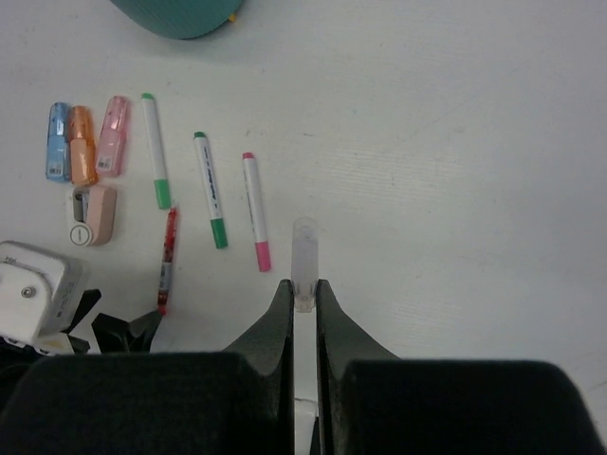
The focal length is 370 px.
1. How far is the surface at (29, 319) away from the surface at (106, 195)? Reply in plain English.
From the surface at (29, 319) to the surface at (106, 195) it is 22.1 cm.
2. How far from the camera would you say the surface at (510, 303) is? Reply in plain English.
The surface at (510, 303) sits 36.5 cm from the camera.
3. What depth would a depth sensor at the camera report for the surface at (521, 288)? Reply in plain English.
The camera is separated from the surface at (521, 288) by 36.3 cm.
